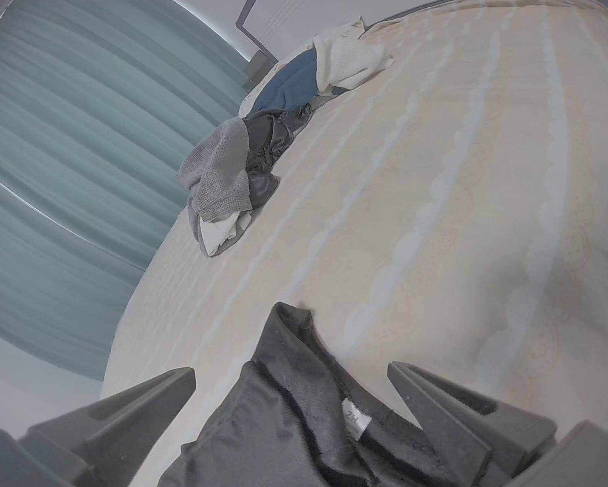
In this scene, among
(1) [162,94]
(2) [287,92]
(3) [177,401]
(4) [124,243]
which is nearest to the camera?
(3) [177,401]

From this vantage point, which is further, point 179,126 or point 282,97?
point 179,126

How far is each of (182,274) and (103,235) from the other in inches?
53.01

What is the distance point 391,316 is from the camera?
0.385 feet

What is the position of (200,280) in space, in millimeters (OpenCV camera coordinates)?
(-179, 63, 338)

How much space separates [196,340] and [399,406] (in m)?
0.258

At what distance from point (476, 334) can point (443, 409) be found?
2.03 inches

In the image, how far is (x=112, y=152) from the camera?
1.000 meters

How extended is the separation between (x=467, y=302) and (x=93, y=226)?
184.8 centimetres

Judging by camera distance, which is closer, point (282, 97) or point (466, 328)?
point (466, 328)

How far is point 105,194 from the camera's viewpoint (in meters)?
1.060

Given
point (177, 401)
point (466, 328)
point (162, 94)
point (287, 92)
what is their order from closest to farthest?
point (177, 401) → point (466, 328) → point (287, 92) → point (162, 94)

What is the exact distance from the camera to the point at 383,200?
16.9 centimetres

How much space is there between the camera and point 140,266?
134.9 centimetres

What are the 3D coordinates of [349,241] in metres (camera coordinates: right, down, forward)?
(0.037, -0.002, 0.170)

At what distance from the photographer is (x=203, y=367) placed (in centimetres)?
20.6

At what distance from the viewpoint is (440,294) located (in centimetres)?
10.5

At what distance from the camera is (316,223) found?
0.211 meters

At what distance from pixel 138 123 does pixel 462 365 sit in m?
1.691

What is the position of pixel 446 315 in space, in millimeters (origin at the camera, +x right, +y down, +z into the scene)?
(76, 36, 97)

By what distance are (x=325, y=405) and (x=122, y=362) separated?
857mm

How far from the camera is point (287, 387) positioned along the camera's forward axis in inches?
5.02

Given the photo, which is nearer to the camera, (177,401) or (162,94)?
(177,401)
